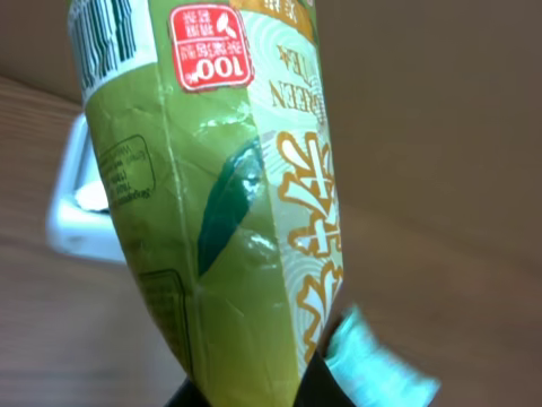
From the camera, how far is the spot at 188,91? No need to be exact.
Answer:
7 centimeters
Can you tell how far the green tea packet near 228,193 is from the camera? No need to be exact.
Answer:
7 centimeters
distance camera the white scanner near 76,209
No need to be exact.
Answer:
31 centimeters
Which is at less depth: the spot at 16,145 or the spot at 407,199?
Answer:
The spot at 16,145
